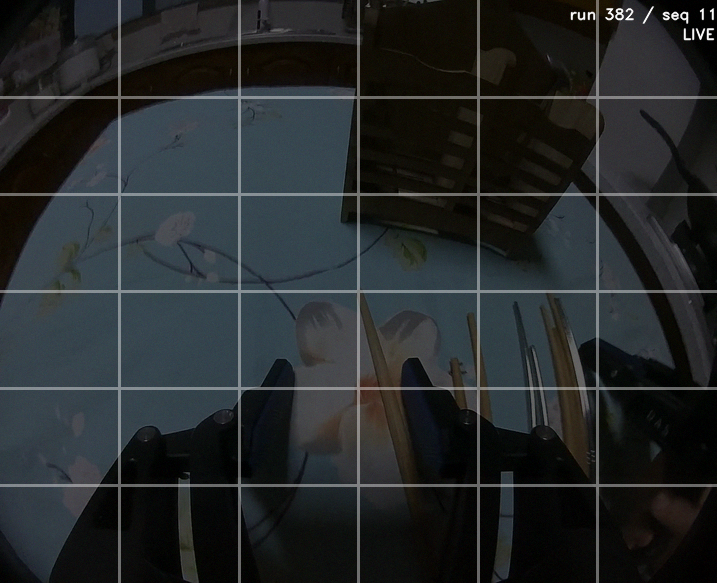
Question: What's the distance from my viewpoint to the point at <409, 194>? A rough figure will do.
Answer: ~16 cm

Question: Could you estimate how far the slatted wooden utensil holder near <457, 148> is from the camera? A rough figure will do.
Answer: ~13 cm

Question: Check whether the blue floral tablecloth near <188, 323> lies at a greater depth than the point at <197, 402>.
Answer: Yes

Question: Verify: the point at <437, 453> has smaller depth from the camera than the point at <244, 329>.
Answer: Yes

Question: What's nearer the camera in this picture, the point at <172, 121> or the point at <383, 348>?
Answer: The point at <383, 348>

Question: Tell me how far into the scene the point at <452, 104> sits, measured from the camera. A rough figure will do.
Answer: ~11 cm

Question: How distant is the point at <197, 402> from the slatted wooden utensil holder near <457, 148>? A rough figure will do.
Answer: ~19 cm

